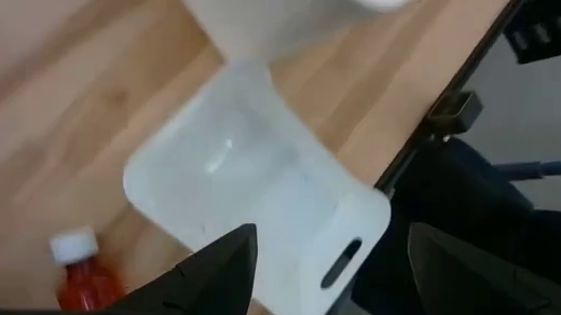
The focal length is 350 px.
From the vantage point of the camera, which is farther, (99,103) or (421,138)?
(421,138)

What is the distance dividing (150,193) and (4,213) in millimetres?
103

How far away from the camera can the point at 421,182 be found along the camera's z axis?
40.0 centimetres

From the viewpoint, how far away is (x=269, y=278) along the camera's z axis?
0.298 metres

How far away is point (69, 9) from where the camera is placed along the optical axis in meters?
0.289

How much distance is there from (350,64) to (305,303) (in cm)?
24.9

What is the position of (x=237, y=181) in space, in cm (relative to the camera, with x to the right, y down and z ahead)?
(-4.0, 2.3, 33.7)

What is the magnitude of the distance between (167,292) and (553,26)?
0.828 metres

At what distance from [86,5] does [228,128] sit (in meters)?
0.147

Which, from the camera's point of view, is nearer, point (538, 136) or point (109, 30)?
point (109, 30)

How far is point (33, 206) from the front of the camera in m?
0.282

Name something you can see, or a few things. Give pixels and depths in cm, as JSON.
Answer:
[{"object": "small translucent tray", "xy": [263, 197], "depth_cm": 34.5}, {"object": "white cap", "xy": [74, 246], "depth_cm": 28.0}]

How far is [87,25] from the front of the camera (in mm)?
293

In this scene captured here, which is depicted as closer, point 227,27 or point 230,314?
point 230,314

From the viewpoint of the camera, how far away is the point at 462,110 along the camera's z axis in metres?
0.370

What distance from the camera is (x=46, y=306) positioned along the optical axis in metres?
0.284

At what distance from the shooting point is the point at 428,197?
394 millimetres

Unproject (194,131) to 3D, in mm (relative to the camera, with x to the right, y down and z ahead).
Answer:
(-77, -24, 323)
